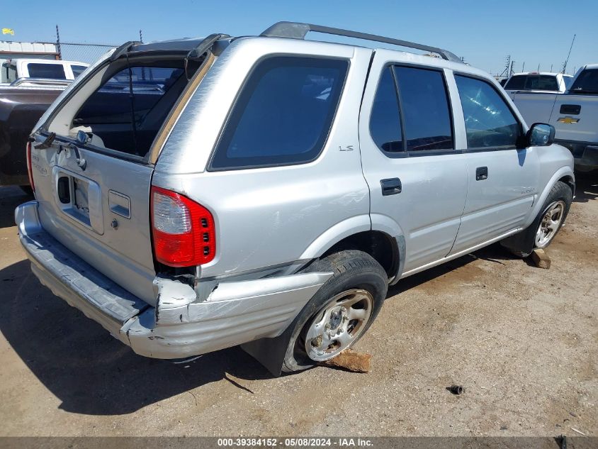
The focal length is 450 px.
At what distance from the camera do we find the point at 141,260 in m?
2.12

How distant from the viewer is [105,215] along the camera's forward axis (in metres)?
2.26

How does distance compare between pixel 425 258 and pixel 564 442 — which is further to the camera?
pixel 425 258

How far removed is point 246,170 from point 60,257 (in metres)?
1.35

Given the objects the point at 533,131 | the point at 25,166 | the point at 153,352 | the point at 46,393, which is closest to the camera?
the point at 153,352

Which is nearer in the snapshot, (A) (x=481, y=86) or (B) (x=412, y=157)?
(B) (x=412, y=157)

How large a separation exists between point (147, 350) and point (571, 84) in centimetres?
898

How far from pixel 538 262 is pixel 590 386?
198cm

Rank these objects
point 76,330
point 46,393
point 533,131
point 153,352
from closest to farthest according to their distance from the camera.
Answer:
point 153,352 → point 46,393 → point 76,330 → point 533,131

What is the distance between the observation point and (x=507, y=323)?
346 cm

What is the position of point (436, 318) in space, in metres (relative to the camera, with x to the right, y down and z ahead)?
(1.07, 0.74, 3.48)

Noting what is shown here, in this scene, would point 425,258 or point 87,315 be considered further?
point 425,258

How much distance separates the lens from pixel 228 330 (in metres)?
2.10

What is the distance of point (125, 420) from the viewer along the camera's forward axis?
7.83ft

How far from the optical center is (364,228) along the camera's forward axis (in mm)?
2526

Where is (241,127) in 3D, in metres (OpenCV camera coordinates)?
(-0.27, -0.45, 2.08)

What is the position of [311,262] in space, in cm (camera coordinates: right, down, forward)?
(7, 21, 240)

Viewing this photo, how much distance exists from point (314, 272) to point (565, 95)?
667cm

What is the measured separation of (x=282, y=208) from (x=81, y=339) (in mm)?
1883

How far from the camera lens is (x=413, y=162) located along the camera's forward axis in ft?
9.26

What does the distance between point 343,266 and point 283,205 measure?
0.61 meters

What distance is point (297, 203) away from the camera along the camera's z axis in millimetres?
2172

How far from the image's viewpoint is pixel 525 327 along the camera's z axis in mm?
3406
